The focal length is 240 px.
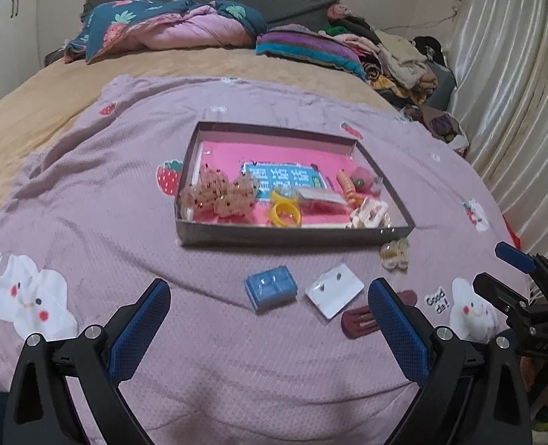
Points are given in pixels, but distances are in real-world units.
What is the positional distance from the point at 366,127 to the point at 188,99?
1.468 feet

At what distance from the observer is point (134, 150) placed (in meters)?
0.327

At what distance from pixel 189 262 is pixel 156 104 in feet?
1.293

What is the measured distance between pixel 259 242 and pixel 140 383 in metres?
0.189

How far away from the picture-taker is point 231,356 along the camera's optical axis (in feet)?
0.622

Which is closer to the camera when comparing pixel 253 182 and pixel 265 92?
pixel 253 182

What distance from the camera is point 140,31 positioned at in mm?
762

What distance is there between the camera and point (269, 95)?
1.889 feet

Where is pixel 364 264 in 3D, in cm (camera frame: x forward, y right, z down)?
(28.6, 11.2, 5.3)

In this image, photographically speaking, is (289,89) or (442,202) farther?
(289,89)

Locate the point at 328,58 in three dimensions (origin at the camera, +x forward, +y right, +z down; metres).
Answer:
(1.036, 0.289, -0.846)

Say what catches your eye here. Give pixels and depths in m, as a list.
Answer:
- lilac blanket [197,359]: 0.181 m
- blue case [271,288]: 0.220 m
- maroon clip [362,321]: 0.236 m
- earring card [335,290]: 0.245 m
- jewelry tray [292,237]: 0.261 m

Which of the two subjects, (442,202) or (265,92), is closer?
(442,202)

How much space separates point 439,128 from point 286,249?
165.8 cm

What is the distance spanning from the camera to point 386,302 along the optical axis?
0.306ft

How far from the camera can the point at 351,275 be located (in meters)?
0.262

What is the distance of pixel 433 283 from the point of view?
0.945 ft

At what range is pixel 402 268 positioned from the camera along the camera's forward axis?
29.4 centimetres
